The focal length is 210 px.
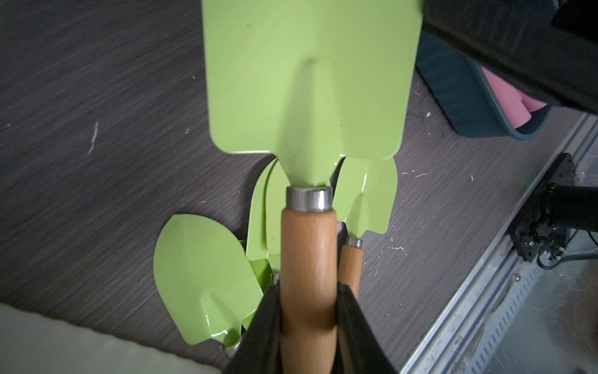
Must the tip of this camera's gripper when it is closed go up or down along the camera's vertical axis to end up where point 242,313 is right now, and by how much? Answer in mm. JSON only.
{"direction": "down", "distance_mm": 51}

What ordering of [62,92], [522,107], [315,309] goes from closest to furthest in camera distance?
[315,309]
[62,92]
[522,107]

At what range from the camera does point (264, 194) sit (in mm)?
183

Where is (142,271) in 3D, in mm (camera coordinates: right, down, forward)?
(-125, 66, 162)

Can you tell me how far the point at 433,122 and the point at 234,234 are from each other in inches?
10.52

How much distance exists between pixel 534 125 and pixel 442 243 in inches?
6.46

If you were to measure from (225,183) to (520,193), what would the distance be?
1.455 feet

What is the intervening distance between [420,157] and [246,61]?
0.838 ft

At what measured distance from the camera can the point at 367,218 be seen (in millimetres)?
225

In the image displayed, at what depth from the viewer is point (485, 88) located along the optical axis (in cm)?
20.4

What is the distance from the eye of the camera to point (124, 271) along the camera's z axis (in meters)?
0.157

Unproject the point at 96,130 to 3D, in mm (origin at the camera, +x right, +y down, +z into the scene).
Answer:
(-151, -33, 151)

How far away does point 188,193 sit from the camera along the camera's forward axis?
172 millimetres

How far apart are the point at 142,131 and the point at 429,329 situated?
377 millimetres

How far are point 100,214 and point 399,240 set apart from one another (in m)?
0.285

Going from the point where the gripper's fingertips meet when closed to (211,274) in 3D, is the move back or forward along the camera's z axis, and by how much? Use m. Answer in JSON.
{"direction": "forward", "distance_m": 0.071}

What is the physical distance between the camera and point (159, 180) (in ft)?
0.543

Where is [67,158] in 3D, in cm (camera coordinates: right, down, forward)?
(-16.6, -1.4, 14.6)

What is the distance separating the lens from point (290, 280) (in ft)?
0.202

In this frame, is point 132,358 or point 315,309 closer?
point 315,309

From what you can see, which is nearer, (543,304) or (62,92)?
(62,92)

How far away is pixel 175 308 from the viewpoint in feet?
0.528

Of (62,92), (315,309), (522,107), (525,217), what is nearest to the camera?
(315,309)

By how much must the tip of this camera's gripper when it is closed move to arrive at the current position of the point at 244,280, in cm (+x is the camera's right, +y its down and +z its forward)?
(-5.0, 2.7, 7.8)

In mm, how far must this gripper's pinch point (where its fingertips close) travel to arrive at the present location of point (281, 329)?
34

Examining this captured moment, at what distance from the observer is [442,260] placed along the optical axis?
278 millimetres
